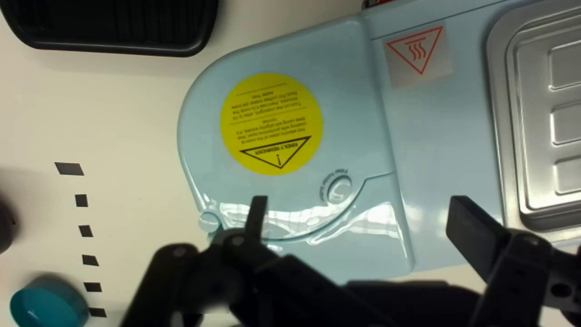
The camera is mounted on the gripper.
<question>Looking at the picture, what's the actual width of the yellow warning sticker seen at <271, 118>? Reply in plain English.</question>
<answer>The real width of the yellow warning sticker seen at <271, 118> is roughly 0.064 m.</answer>
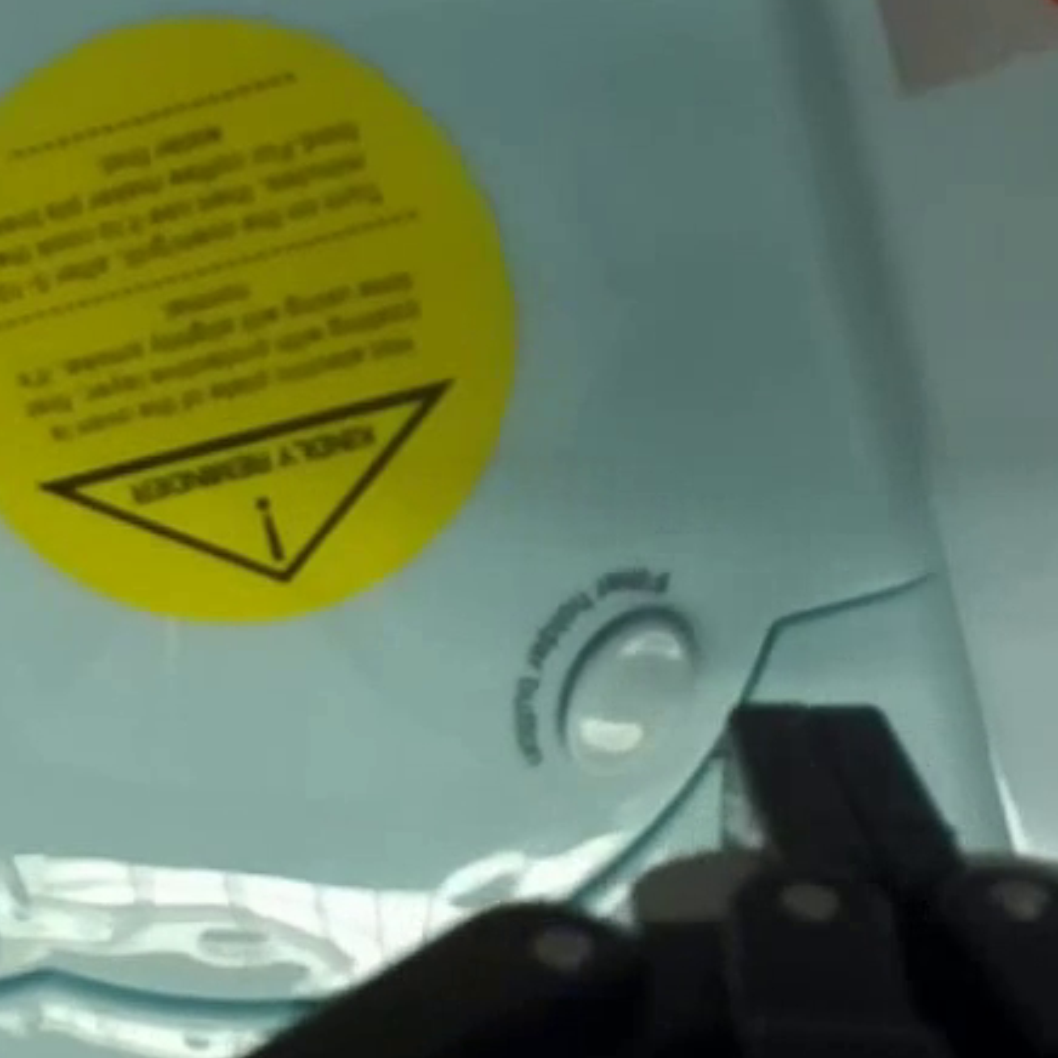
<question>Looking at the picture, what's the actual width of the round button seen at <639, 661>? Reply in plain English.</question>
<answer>The real width of the round button seen at <639, 661> is roughly 0.013 m.</answer>
